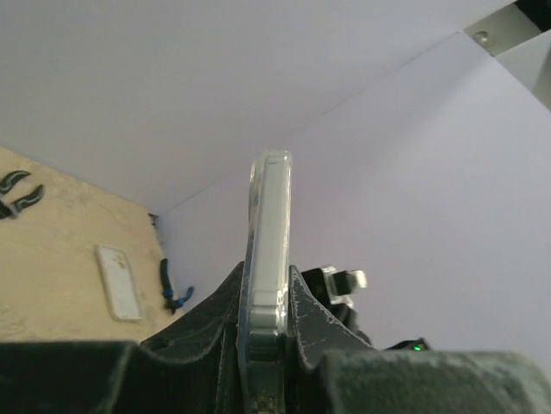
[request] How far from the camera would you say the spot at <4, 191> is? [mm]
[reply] 574mm
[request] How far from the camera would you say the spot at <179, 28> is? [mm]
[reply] 587mm
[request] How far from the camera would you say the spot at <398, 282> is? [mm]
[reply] 781mm
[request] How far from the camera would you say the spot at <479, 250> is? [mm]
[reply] 744mm
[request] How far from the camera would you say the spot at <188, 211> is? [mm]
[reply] 1014mm
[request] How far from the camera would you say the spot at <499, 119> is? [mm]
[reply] 803mm
